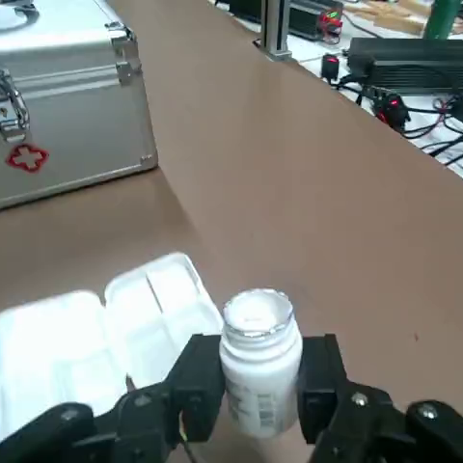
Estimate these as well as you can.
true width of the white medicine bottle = 0.025 m
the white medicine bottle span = 0.053 m
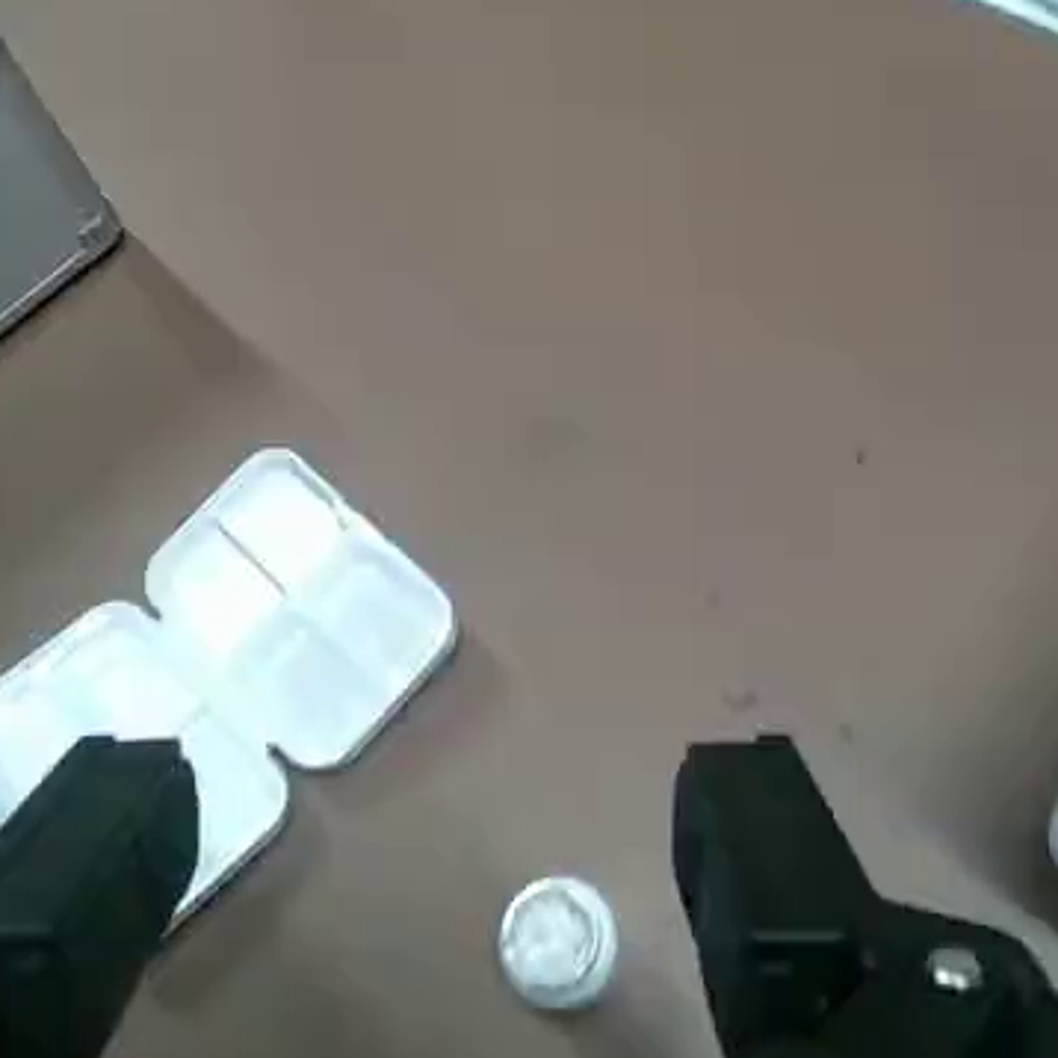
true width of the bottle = 0.033 m
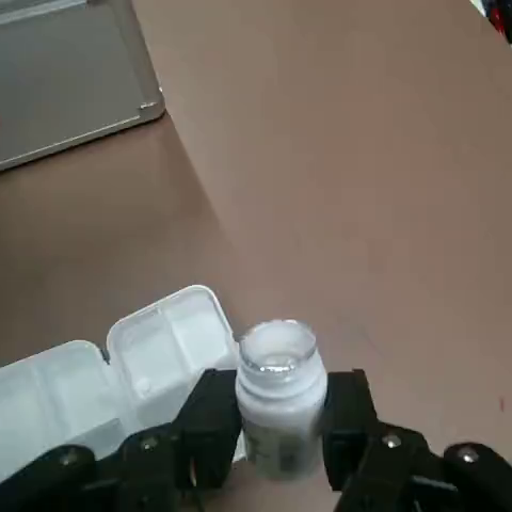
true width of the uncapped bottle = 0.026 m
